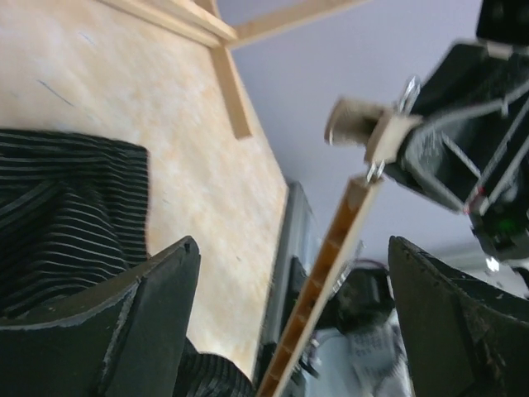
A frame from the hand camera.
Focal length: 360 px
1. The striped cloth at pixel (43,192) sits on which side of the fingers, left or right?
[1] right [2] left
2
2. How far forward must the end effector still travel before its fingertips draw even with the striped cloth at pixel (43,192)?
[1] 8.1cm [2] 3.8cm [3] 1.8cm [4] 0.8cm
2
